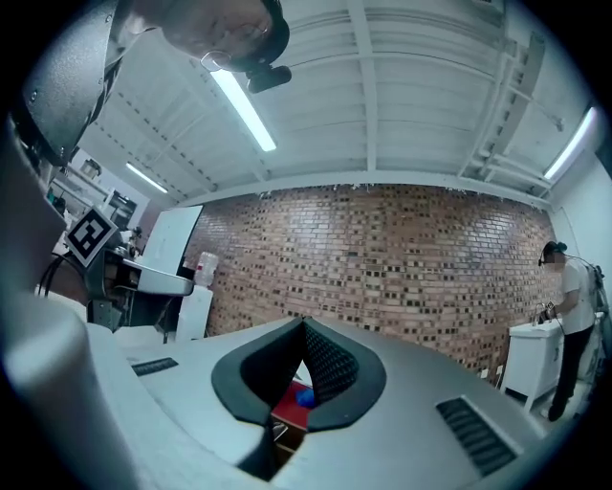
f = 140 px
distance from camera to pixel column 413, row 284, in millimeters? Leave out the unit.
1163
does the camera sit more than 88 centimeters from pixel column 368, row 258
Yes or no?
Yes
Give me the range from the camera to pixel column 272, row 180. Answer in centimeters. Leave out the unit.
235.4
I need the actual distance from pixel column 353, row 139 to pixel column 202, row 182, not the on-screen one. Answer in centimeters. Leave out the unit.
322.9
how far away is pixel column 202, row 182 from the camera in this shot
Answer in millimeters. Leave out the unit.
2789
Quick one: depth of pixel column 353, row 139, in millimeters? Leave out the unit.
1652
